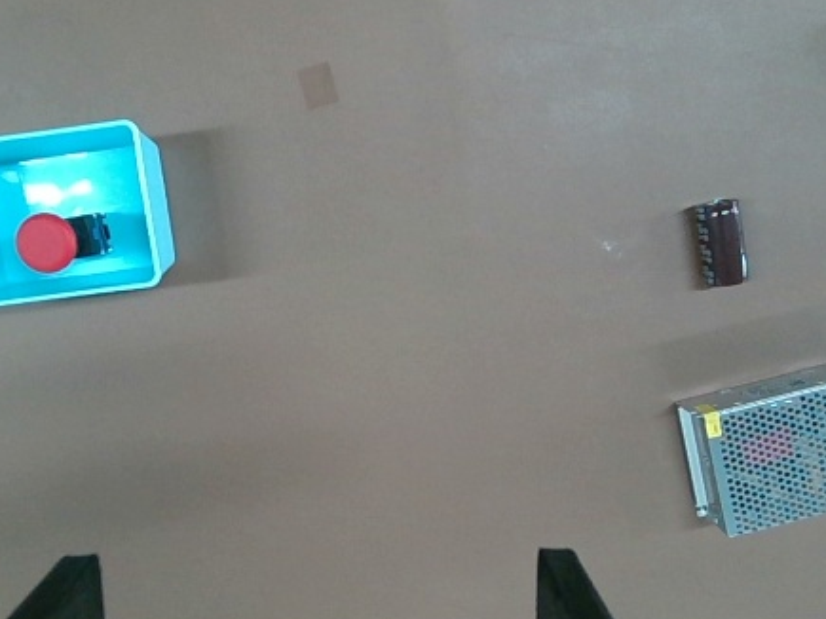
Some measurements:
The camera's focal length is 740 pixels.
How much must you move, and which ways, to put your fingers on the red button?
About 7.7 inches left, 2.7 inches up and 12.2 inches forward.
